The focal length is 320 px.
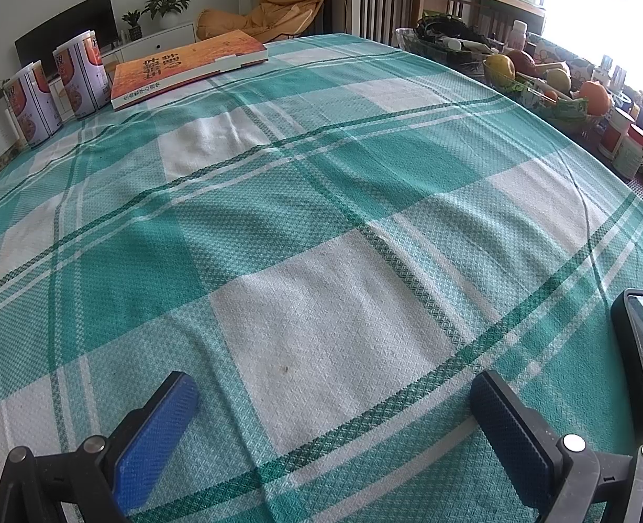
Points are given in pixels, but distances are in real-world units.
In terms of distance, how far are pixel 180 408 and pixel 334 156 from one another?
6.55 inches

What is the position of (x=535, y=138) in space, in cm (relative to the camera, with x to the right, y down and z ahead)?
(19.0, -11.4, 22.8)

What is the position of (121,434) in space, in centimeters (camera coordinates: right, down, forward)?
(-5.5, 4.6, 6.6)

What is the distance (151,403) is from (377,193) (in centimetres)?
14.7

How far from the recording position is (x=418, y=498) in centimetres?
8.0

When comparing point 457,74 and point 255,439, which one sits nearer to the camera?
point 255,439

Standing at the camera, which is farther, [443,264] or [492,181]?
[492,181]

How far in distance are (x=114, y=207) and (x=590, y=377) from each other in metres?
0.28

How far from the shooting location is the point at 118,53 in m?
1.68

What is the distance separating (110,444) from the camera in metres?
0.06

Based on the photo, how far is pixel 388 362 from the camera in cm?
11.2

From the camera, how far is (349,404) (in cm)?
10.3

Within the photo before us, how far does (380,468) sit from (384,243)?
9.8cm

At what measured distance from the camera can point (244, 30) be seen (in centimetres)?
143.3

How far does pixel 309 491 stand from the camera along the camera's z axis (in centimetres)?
8.4

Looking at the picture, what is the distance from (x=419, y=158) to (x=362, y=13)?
83.67 inches

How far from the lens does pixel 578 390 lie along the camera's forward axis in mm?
95

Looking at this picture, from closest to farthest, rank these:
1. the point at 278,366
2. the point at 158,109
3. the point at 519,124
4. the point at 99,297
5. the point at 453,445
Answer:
the point at 453,445
the point at 278,366
the point at 99,297
the point at 519,124
the point at 158,109

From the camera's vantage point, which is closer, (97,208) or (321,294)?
(321,294)

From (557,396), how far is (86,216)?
283 mm

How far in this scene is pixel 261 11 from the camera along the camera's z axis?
1553mm

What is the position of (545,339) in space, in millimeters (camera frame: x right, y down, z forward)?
(97, 33, 112)

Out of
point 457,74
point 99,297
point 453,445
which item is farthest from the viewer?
point 457,74
